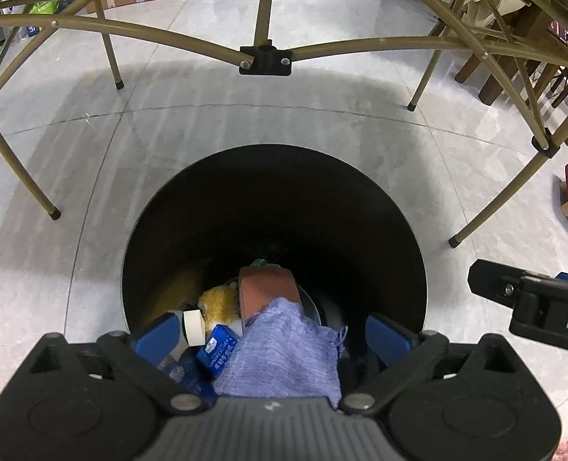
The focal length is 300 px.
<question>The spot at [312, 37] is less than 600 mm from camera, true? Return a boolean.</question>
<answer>False</answer>
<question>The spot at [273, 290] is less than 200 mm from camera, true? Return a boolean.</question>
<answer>False</answer>
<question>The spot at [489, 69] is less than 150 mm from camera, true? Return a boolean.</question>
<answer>False</answer>
